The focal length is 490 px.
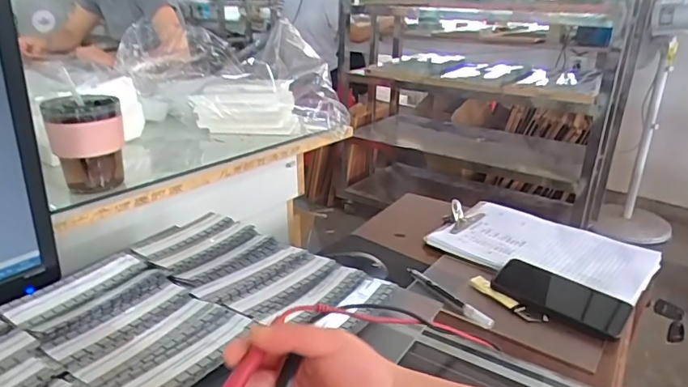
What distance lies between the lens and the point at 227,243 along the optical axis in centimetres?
61.1

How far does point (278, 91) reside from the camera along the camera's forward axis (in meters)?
0.874

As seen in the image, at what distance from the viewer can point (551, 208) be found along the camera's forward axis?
274.6 centimetres

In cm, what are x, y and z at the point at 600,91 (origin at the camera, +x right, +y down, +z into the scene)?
(105.7, -42.2, 203.9)

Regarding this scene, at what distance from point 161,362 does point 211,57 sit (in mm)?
688

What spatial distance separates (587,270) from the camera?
77.0 cm

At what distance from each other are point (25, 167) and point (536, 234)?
0.780m

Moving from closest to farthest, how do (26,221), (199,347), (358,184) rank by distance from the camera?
(199,347), (26,221), (358,184)

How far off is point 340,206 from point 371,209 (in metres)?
0.184

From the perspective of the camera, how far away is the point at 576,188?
2.069 meters

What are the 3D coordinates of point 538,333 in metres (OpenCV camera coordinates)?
(0.250, 0.180, 0.636)

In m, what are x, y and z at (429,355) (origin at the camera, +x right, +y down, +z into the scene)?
(0.083, 0.158, 0.481)

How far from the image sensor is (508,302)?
2.238 feet

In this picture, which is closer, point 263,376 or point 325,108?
point 263,376

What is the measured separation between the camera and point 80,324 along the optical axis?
1.487ft

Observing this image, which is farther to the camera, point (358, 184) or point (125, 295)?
point (358, 184)

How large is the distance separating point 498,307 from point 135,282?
0.460m

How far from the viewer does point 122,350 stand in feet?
1.403

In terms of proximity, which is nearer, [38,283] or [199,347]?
[199,347]

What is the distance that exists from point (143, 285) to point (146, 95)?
56.8 cm

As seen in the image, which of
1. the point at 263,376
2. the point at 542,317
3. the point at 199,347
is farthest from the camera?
the point at 542,317

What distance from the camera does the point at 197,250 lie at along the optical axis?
23.15 inches

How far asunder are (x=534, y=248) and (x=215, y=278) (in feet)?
1.797
